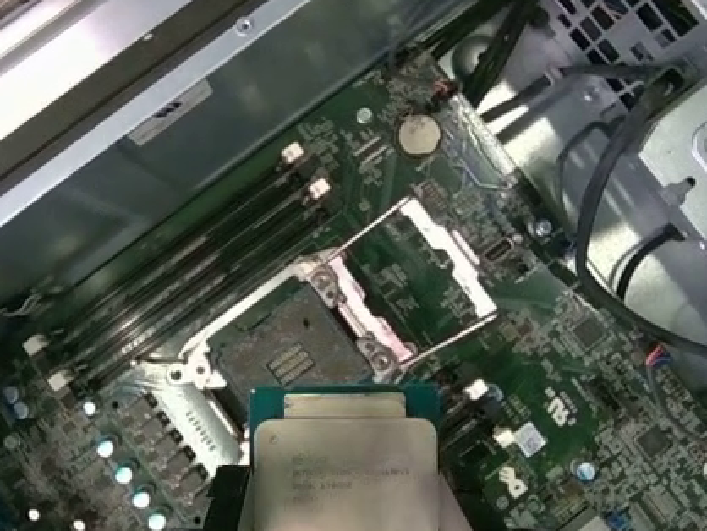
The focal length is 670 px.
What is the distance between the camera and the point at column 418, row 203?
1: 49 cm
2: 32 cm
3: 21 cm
2
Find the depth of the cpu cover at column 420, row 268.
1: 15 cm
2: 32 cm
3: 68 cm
2
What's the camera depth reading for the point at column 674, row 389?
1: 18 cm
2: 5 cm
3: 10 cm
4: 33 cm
4
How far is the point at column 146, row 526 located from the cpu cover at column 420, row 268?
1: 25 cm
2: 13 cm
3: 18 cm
3
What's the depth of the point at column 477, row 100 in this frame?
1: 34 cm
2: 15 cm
1
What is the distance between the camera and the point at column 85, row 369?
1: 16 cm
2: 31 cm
2
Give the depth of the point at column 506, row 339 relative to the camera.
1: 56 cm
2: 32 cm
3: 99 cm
2
